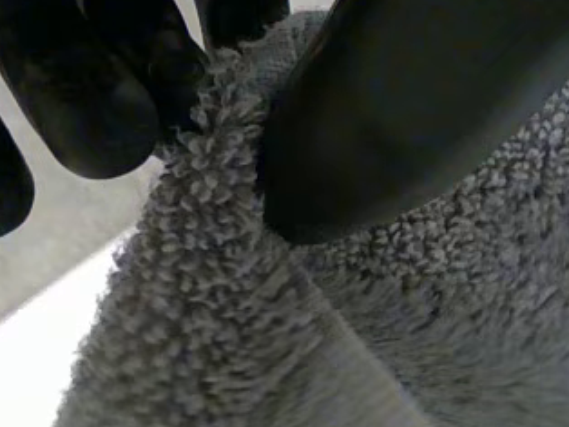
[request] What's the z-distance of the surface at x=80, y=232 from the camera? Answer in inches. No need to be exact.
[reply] 26 in.
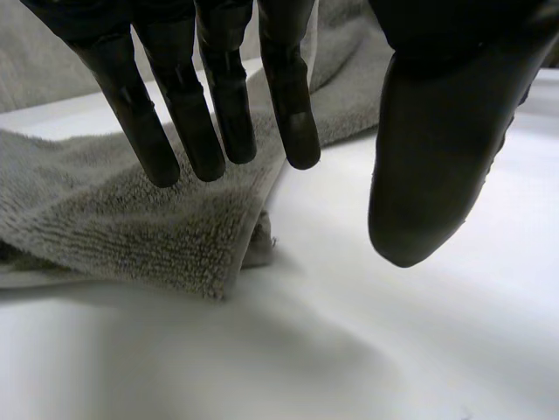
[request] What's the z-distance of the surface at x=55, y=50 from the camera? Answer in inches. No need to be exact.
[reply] 24 in.
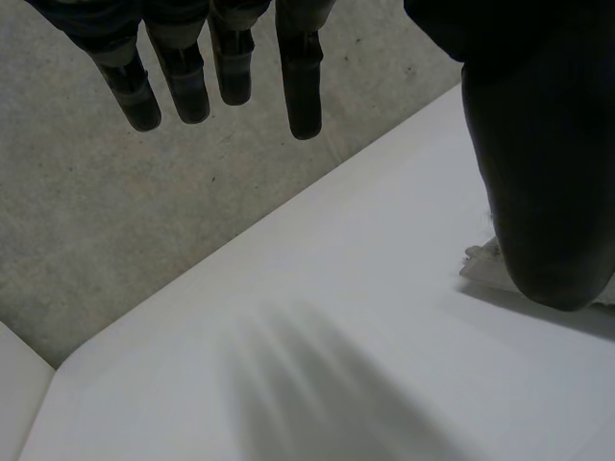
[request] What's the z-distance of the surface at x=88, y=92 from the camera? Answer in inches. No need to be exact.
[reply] 20 in.
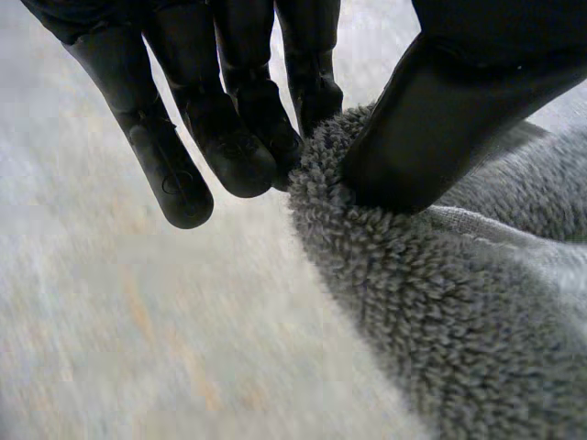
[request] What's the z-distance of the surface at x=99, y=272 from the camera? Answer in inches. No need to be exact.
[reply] 22 in.
